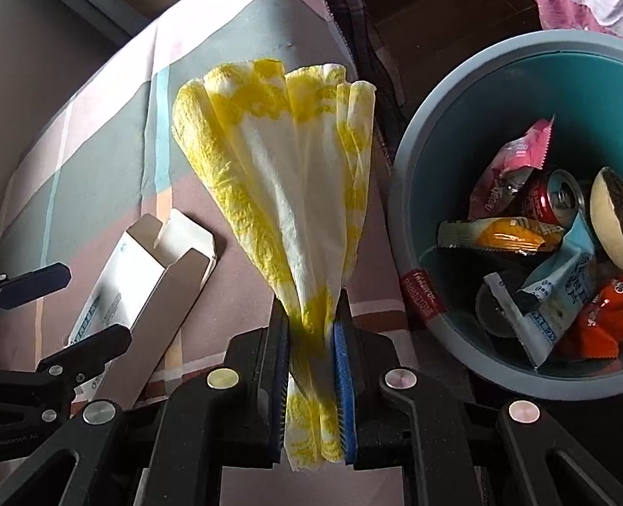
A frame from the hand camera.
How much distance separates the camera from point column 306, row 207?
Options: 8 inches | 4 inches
4 inches
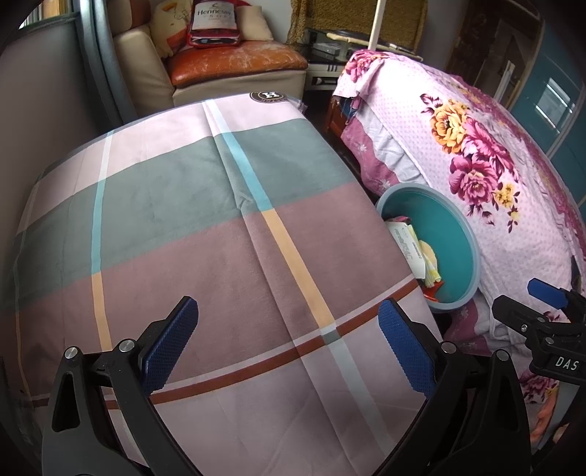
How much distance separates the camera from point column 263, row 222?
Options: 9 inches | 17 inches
9 inches
